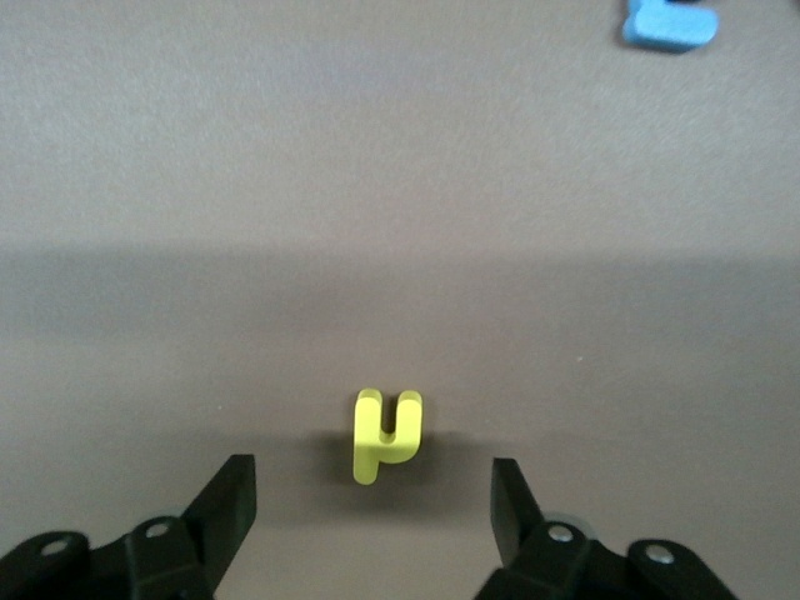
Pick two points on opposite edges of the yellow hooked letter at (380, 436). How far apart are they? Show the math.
True size ≈ 2.3 cm
Endpoints: (354, 436), (422, 438)
Apparent size = sqrt((422 - 354)^2 + (438 - 436)^2) = 68 px
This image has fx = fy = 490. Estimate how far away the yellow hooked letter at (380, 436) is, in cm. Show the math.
Distance from the camera = focal length * true size / apparent size = 490 * 2.3 / 68 = 16.6 cm
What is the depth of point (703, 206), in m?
0.157
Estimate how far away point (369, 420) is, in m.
0.168
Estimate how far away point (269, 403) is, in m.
0.175
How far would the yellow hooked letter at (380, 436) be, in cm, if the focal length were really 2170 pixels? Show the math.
Distance from the camera = focal length * true size / apparent size = 2170 * 2.3 / 68 = 73.4 cm
